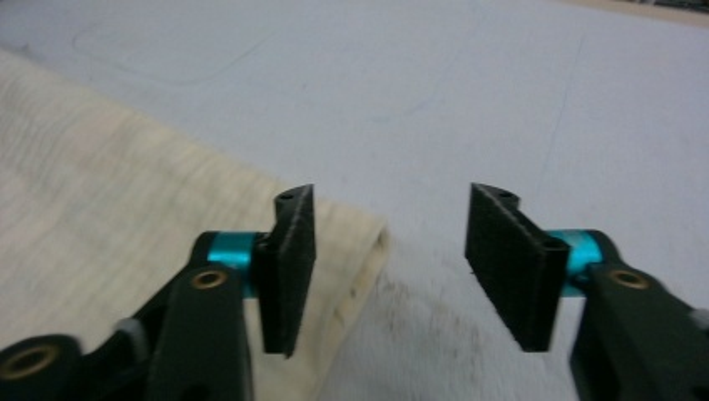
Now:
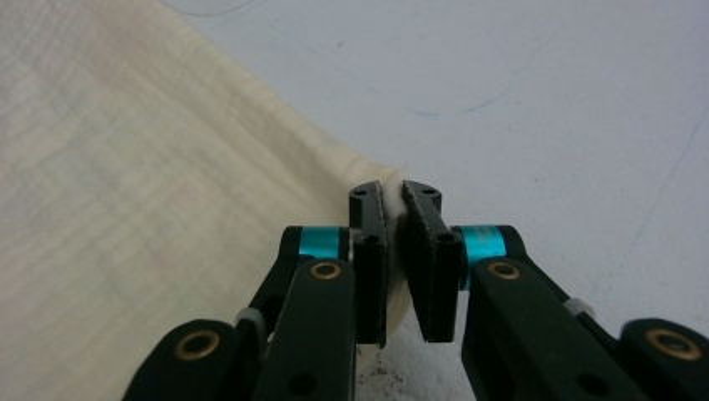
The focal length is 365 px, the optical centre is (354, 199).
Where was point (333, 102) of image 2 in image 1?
[308, 123]
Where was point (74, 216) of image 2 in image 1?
[121, 237]
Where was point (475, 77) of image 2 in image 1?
[409, 90]
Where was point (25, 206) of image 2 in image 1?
[78, 238]
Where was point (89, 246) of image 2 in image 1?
[140, 255]
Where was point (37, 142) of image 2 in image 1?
[75, 193]
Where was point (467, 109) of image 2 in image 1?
[408, 111]
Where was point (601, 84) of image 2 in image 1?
[497, 79]
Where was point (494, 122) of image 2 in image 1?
[429, 116]
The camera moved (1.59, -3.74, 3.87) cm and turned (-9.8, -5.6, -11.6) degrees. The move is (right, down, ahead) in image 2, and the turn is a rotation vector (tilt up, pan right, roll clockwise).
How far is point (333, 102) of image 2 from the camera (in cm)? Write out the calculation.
In image 1: (308, 123)
Lens distortion: small
Corrected for the turn = (308, 123) rotated by (9.8, 5.6, 11.6) degrees = (366, 51)
Parallax in y = 51 − 102 = -51 px
Pixels from centre = 51 − 199 = -148 px
Depth = (focal length × move down − pixels from centre × move ahead) / parallax = (365 × (-3.74) − (-148) × 3.87) / (-51) = (-1365.1 − (-572.76)) / (-51) = -792.34 / (-51) = 15.5 cm
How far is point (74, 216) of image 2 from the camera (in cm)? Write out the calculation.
In image 1: (121, 237)
Lens distortion: small
Corrected for the turn = (121, 237) rotated by (9.8, 5.6, 11.6) degrees = (170, 132)
Parallax in x = 170 − 74 = 96 px
Pixels from centre = 170 − 354 = -184 px
Depth = (focal length × move right − pixels from centre × move ahead) / parallax = (365 × 1.59 − (-184) × 3.87) / 96 = (580.35 − (-712.08)) / 96 = 1292.43 / 96 = 13.5 cm
